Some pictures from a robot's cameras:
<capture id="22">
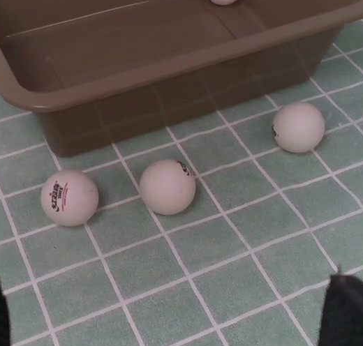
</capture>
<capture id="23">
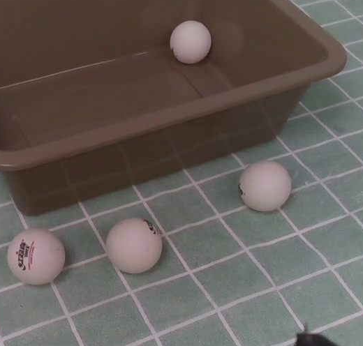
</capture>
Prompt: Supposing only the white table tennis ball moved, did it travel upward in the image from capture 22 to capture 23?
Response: no

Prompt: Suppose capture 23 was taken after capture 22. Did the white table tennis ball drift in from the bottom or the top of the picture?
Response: the top

